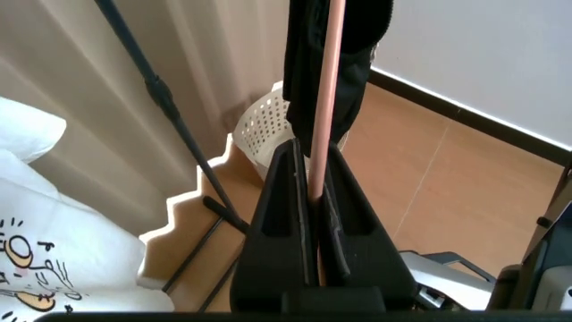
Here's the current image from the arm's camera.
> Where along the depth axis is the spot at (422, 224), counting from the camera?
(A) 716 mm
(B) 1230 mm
B
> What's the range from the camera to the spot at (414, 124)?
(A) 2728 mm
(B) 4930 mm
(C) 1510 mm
C
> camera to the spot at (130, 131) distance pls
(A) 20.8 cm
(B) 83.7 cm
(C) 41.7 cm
B
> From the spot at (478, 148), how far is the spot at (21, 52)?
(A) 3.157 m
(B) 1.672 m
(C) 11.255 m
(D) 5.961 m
B
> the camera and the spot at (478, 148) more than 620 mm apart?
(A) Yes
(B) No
A
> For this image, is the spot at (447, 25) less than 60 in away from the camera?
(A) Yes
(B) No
A
